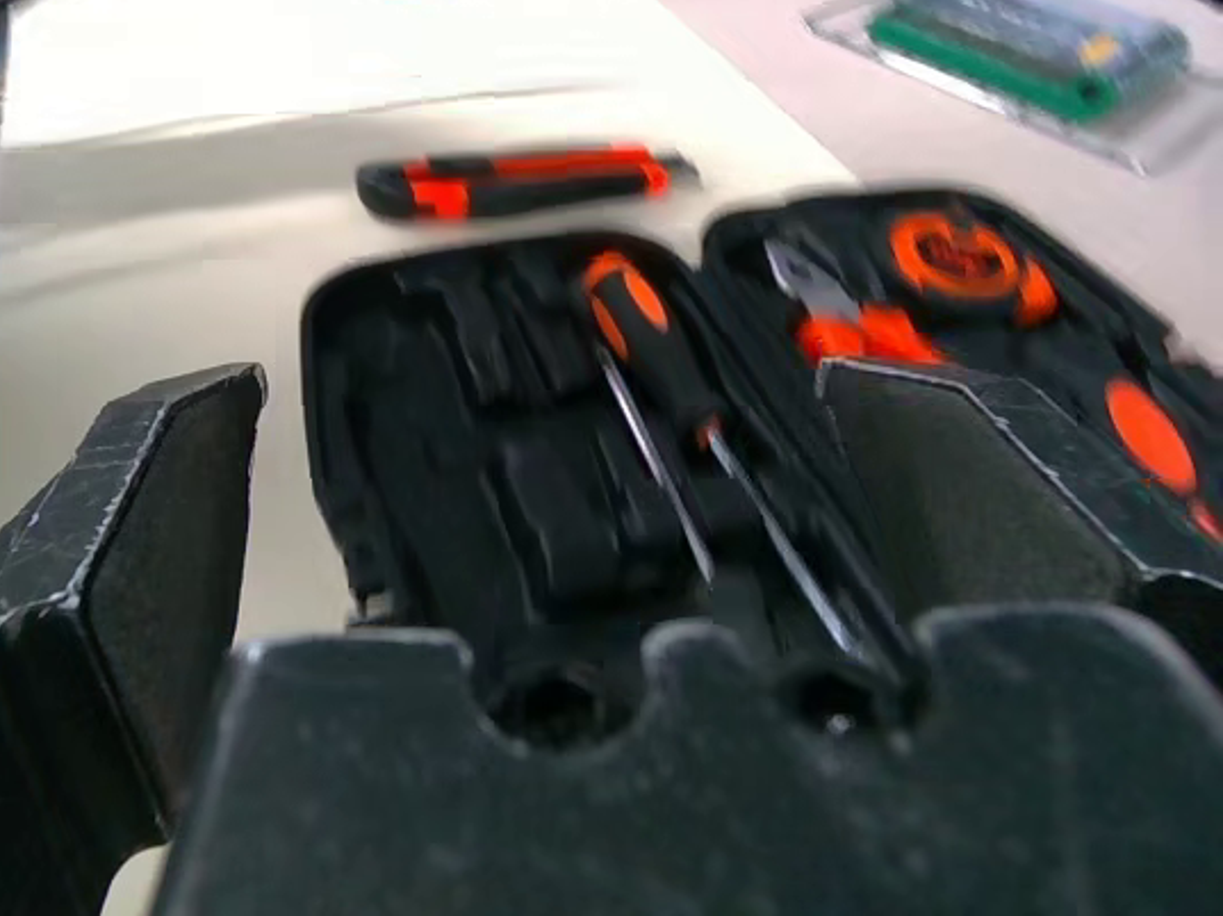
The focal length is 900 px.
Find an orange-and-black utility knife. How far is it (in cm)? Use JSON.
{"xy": [461, 185], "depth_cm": 38.3}
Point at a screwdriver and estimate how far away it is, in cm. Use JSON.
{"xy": [643, 336], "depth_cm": 30.0}
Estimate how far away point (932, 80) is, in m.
0.510
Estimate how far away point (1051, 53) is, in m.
0.482
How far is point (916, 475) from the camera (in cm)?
8.2
